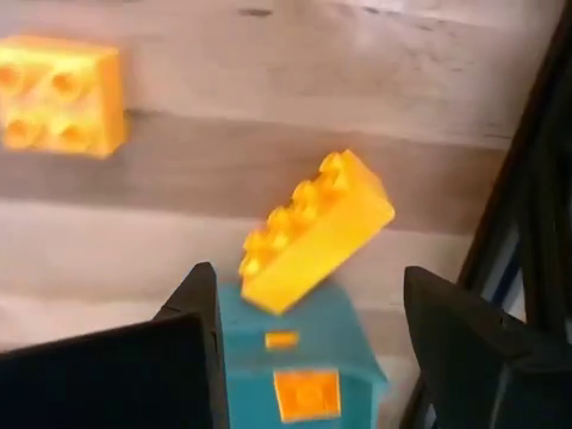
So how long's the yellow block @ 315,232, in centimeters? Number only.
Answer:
7.0
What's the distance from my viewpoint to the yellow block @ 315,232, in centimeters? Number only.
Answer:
14.0
